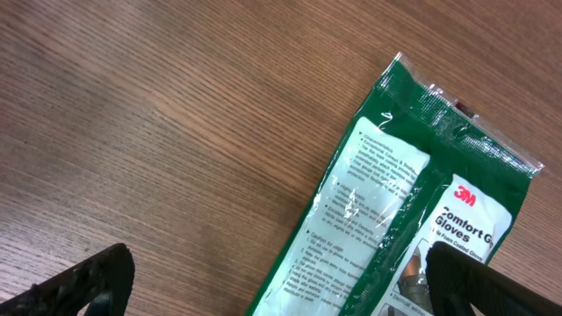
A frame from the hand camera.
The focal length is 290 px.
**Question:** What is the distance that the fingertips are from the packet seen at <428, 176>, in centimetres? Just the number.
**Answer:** 12.9

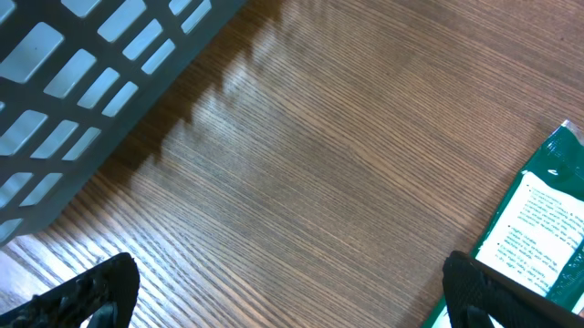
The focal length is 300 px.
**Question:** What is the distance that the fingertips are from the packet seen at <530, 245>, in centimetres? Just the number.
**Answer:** 19.7

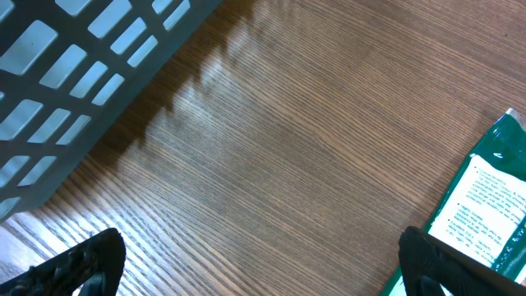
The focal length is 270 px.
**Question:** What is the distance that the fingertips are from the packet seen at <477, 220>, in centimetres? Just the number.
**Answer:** 19.7

